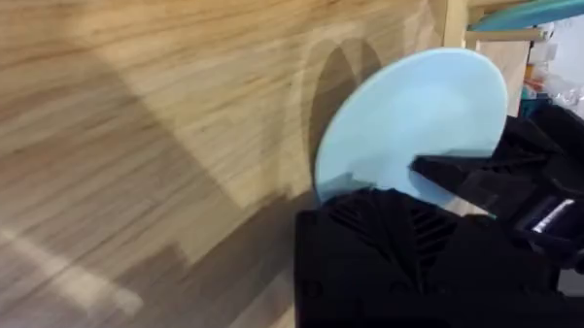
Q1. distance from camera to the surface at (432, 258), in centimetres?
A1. 14.2

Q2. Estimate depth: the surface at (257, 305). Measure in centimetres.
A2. 16.6

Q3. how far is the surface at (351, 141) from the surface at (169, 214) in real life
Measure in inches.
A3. 3.9

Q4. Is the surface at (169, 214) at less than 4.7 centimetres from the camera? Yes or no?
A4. no

